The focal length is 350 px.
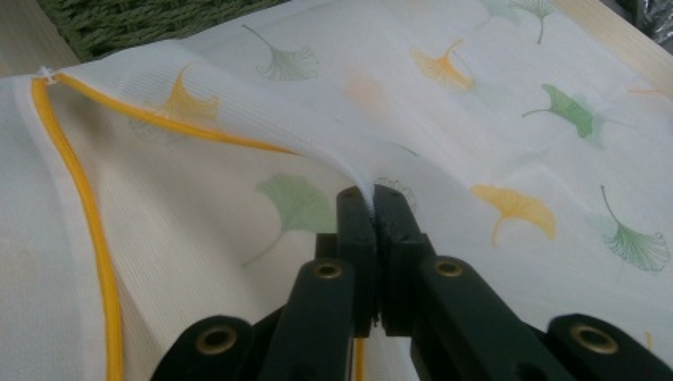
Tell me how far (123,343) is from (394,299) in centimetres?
14.2

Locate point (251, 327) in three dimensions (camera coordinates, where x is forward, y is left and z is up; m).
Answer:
(0.058, 0.014, -0.023)

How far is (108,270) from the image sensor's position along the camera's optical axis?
0.545 ft

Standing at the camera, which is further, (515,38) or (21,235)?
(515,38)

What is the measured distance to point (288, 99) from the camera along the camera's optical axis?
0.758 feet

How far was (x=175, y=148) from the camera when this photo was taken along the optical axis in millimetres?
201

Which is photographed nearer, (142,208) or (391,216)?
(391,216)

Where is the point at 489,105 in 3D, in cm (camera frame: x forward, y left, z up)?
(26.1, -11.7, 6.4)

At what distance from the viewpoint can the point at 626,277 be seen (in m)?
0.216

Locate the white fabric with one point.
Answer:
(349, 162)

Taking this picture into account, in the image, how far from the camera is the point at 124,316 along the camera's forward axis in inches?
6.33

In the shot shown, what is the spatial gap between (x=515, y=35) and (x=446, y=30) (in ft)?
0.219

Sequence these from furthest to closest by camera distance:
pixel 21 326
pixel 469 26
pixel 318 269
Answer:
pixel 469 26, pixel 21 326, pixel 318 269

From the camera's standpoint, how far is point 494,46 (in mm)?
292

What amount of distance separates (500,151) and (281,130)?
0.587 ft

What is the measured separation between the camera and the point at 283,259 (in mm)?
185

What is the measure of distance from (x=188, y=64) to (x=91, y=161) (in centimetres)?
8.4

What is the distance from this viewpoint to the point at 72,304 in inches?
6.24
